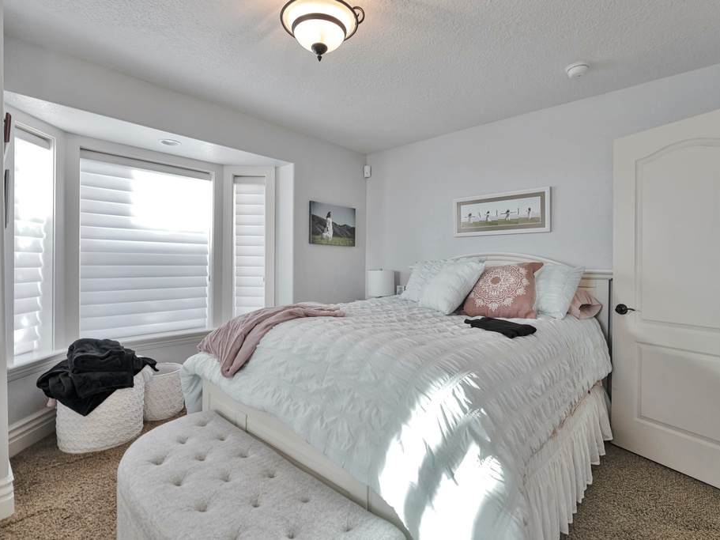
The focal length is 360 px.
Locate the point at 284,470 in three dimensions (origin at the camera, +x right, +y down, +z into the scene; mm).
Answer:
(-287, 768, 1363)

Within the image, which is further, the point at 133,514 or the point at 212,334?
the point at 212,334

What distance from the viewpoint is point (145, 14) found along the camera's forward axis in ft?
6.14

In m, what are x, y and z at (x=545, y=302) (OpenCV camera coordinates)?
(1.24, 0.22, 2.39)

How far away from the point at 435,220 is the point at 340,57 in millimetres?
1916

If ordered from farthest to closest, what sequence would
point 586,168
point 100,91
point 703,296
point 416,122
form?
point 416,122 > point 586,168 > point 100,91 > point 703,296

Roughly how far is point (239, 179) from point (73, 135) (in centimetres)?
132

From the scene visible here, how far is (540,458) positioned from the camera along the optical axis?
1.42 metres

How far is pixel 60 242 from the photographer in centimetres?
262

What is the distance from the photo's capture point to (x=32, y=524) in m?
1.61

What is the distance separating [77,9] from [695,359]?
12.6 ft

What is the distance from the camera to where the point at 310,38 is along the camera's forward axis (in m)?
1.70

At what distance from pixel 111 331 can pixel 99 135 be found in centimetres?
155

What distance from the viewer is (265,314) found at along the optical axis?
205 centimetres

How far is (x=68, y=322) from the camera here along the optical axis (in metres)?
2.67

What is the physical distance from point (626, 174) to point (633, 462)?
1.79 metres

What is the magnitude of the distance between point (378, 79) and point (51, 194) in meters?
2.49

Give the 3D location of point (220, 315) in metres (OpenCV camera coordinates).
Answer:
(-1.38, 0.45, 3.52)

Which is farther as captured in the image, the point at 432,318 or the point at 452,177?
the point at 452,177

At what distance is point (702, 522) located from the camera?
166cm

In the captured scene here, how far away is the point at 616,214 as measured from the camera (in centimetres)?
237

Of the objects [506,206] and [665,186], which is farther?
[506,206]

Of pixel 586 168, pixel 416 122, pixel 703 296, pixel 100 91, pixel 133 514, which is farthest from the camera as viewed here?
pixel 416 122
